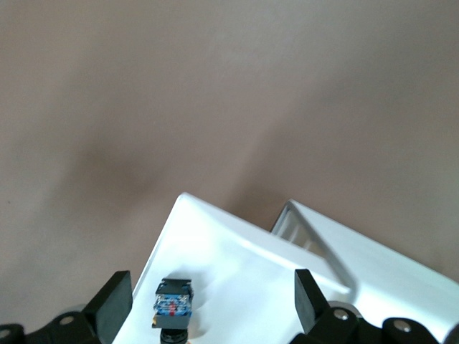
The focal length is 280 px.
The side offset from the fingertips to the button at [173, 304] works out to 4.6 cm left.
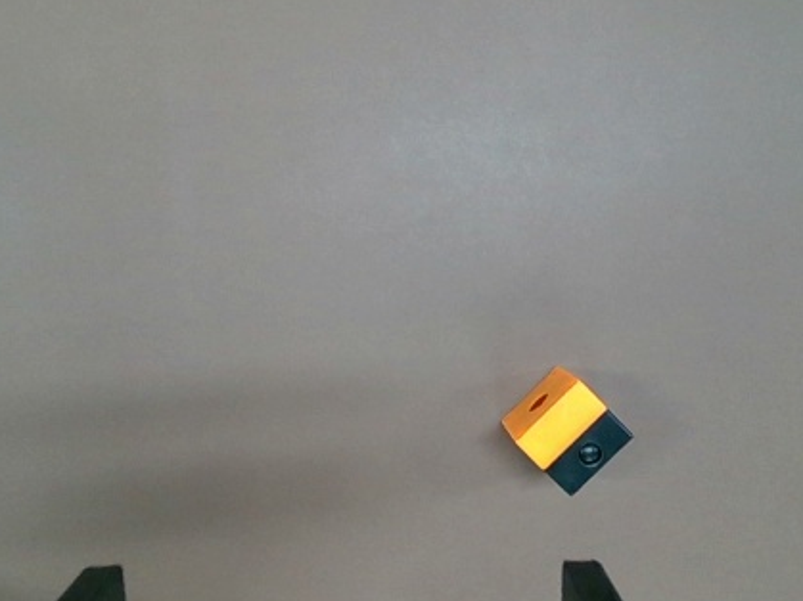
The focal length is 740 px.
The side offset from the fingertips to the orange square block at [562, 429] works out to 14.8 cm right.
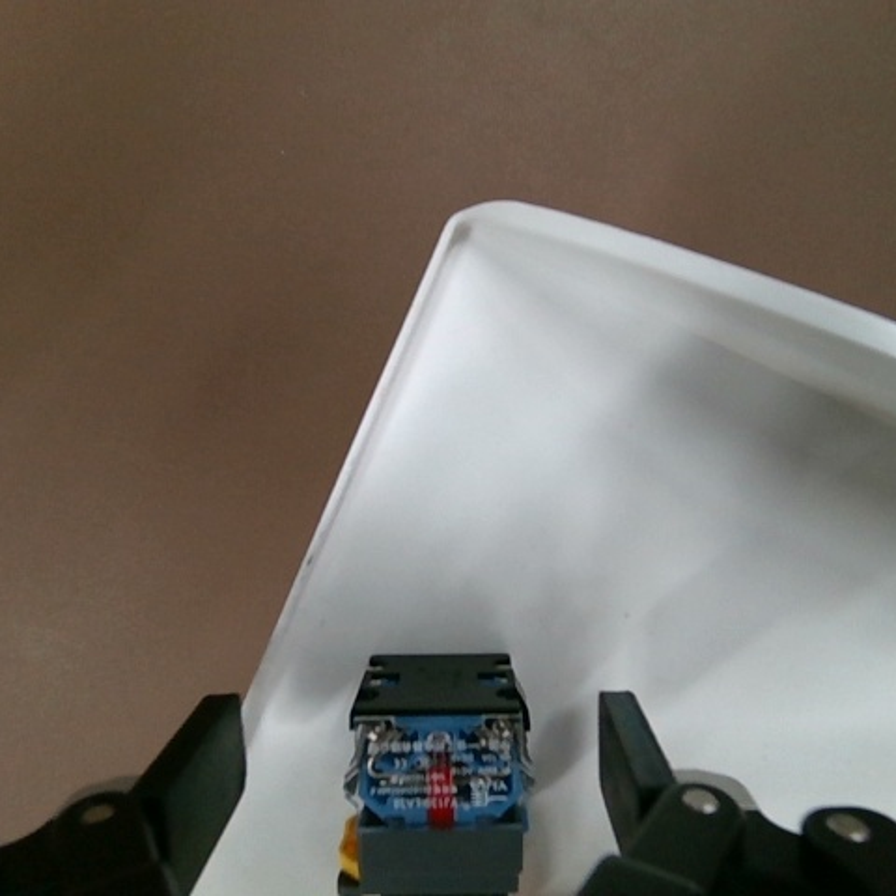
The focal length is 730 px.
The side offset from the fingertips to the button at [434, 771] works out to 0.4 cm right.
